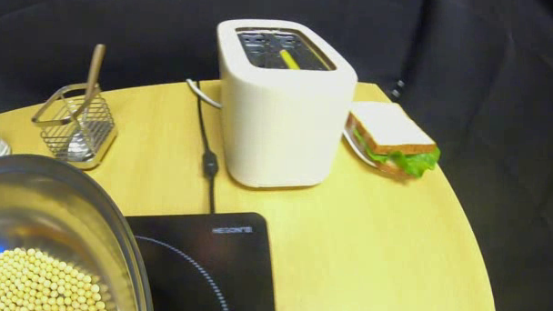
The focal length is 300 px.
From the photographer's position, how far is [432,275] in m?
0.280

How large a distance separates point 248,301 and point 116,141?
34.8 centimetres

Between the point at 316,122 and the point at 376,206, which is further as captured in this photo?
the point at 376,206

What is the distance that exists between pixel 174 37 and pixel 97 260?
0.599m

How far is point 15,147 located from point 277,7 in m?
0.650

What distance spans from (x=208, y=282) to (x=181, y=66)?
0.597m

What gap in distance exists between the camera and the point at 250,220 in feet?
0.839

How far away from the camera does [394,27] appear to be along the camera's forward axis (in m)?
0.716

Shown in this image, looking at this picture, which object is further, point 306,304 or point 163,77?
point 163,77

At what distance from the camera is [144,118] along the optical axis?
455 millimetres

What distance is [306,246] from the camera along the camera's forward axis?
0.966 ft

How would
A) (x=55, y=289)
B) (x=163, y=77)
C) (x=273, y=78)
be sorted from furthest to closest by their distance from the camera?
1. (x=163, y=77)
2. (x=273, y=78)
3. (x=55, y=289)

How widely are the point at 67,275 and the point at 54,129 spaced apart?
0.986ft

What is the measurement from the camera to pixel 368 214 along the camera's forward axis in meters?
0.336

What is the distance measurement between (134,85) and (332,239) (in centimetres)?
60.9

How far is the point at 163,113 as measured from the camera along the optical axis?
471 millimetres

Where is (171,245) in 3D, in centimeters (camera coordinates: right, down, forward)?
(-8.7, 8.7, 22.5)

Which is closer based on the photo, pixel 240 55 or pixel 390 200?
pixel 240 55

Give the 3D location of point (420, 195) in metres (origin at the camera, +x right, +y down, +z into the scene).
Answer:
(0.202, 0.051, 0.367)

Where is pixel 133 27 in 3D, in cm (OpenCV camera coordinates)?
(-28.6, -34.1, 54.6)

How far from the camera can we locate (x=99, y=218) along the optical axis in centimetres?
13.2

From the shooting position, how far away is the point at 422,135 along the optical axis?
383mm

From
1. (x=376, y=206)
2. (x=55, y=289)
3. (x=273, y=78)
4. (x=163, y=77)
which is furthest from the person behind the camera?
(x=163, y=77)
